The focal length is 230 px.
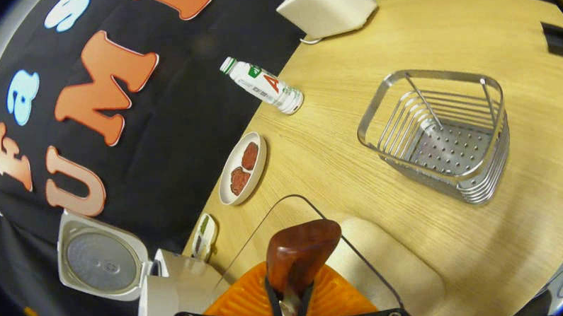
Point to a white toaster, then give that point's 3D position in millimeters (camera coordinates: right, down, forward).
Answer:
(328, 3), at (90, -348, 342)

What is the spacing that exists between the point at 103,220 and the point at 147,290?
30.54 inches

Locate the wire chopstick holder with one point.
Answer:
[441,136]

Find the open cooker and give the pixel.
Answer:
(105,259)

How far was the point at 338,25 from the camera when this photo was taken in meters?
0.393

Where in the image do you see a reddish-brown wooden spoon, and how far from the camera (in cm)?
(299,252), 8.3 cm

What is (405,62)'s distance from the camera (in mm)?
274

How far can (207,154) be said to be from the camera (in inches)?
30.73

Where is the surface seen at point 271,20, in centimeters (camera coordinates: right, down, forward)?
(-3.9, -56.1, 66.9)

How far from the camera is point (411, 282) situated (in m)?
0.149

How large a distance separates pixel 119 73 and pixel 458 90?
2.745ft

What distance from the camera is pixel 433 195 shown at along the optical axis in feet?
0.595

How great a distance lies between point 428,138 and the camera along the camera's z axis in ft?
0.661

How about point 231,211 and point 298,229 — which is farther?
point 231,211

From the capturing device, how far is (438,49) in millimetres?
225

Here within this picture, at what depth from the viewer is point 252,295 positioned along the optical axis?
0.290 ft

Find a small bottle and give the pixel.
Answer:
[262, 85]

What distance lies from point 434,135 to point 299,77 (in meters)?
0.431

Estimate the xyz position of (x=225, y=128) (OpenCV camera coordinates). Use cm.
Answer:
(-19.6, -11.8, 76.9)

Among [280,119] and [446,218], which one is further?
[280,119]

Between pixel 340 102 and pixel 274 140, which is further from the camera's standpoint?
pixel 274 140

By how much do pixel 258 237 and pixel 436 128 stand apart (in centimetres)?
36.8
